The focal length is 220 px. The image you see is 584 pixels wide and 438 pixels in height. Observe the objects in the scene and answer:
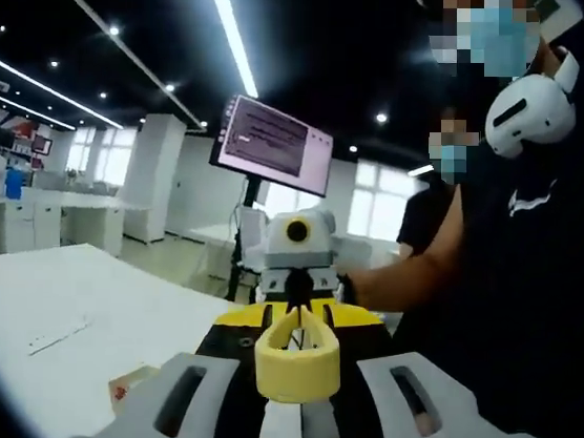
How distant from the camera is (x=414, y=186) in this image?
465.1 centimetres

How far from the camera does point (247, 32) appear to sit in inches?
71.78

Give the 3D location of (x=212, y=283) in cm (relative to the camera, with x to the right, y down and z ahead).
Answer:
(-107.6, 87.8, 280.2)

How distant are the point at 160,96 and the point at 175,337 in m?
4.413

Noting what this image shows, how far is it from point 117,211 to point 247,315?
11.036ft

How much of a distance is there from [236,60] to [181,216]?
3754mm

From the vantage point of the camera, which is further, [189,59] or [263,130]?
[189,59]

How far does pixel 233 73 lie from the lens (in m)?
2.630

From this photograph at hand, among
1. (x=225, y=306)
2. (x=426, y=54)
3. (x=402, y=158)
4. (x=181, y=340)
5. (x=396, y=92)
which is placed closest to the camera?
(x=181, y=340)

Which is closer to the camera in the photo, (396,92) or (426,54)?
(426,54)

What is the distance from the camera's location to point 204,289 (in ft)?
8.305

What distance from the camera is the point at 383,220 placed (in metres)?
4.665

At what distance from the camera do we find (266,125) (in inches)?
36.66

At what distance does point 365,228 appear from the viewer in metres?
4.672

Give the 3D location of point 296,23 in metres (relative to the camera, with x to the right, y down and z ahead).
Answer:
(0.042, -2.050, 1.664)

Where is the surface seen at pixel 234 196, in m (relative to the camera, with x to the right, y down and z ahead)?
(-1.227, -0.467, 4.641)

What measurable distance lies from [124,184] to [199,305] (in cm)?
446.0

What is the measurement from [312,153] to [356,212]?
3.836 meters

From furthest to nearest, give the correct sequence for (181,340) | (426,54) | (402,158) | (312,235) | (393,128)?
(402,158) > (393,128) > (426,54) > (181,340) > (312,235)

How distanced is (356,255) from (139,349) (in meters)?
2.870

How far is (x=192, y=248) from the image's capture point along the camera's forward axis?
433.3cm

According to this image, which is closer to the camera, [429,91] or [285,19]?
[285,19]

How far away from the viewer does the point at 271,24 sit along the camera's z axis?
170.4 centimetres
